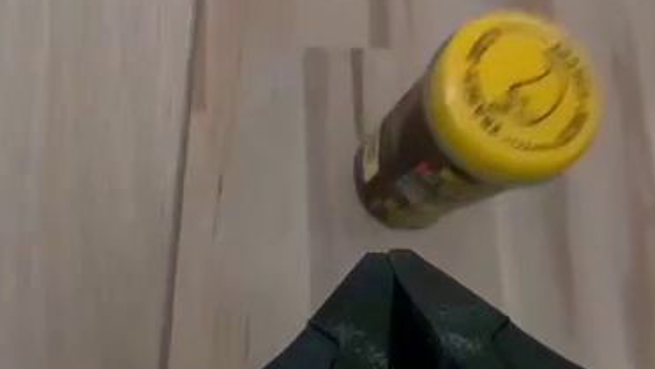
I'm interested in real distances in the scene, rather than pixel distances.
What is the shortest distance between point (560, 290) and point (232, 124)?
16.5cm

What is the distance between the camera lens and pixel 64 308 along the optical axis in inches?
8.67

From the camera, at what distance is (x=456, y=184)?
0.169 metres

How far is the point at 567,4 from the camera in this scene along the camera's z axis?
292mm

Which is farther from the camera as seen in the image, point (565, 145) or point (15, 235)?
point (15, 235)

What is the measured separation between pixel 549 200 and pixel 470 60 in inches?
5.52

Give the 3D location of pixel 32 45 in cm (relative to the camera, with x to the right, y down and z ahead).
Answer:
(-12.3, -5.8, 23.7)

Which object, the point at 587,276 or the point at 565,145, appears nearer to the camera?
the point at 565,145

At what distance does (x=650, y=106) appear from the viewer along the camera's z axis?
0.290 m

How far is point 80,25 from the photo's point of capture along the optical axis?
0.242m

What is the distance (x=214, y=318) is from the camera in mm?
229

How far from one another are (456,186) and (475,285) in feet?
0.320

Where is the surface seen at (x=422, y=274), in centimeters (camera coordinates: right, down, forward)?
(1.5, 1.4, 9.2)

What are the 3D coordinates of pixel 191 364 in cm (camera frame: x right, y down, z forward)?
(-5.3, 7.0, 22.5)

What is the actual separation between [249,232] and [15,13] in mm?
135

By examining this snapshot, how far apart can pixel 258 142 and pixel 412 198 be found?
0.077 meters

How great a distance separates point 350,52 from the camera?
0.865 ft

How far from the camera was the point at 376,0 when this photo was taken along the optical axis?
272mm

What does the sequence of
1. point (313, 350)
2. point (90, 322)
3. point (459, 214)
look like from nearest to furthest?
1. point (313, 350)
2. point (90, 322)
3. point (459, 214)

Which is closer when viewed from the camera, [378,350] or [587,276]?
[378,350]

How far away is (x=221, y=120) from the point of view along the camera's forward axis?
9.68 inches

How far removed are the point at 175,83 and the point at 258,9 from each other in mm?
52

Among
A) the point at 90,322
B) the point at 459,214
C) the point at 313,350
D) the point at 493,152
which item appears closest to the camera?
the point at 313,350
